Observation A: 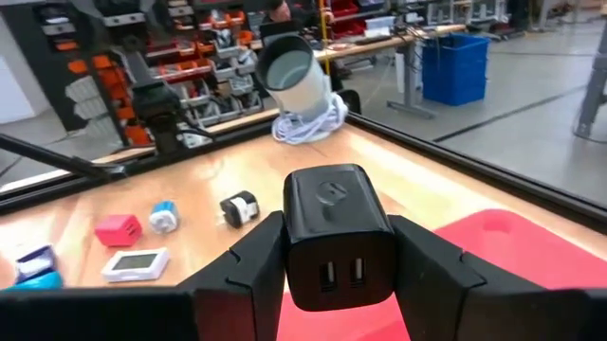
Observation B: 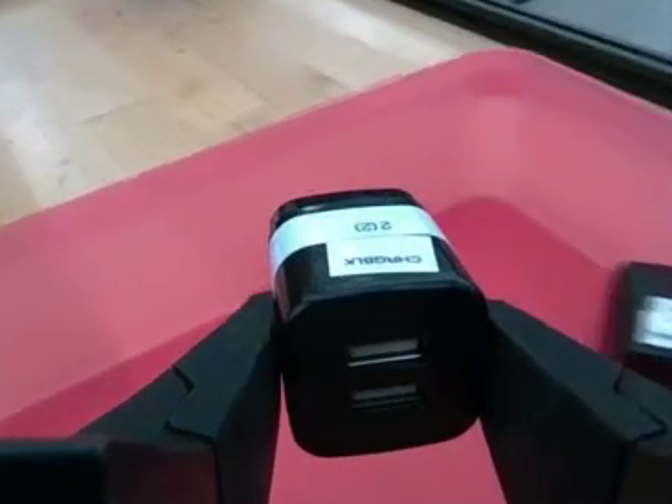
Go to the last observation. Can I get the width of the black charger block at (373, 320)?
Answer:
0.031 metres
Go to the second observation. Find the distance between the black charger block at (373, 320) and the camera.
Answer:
0.089 metres
